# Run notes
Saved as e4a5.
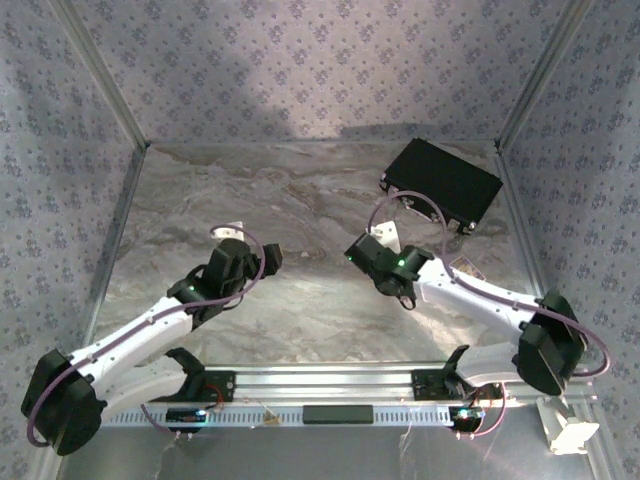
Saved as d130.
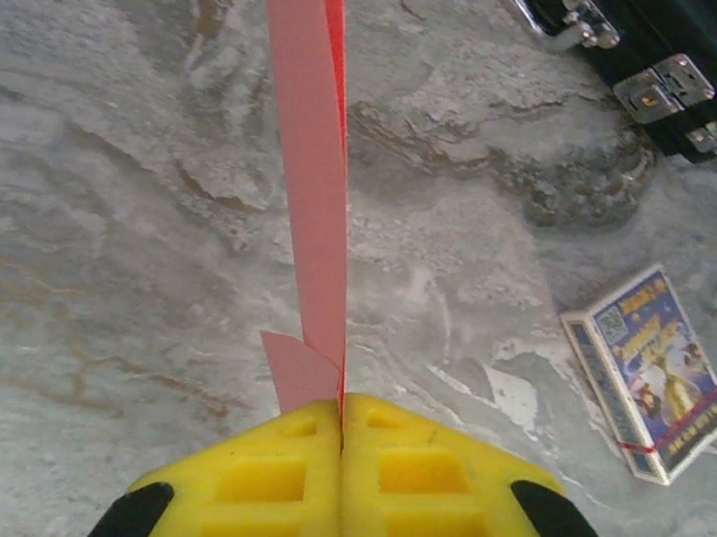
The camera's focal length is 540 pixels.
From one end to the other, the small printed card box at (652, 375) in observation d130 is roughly 3.5 inches.
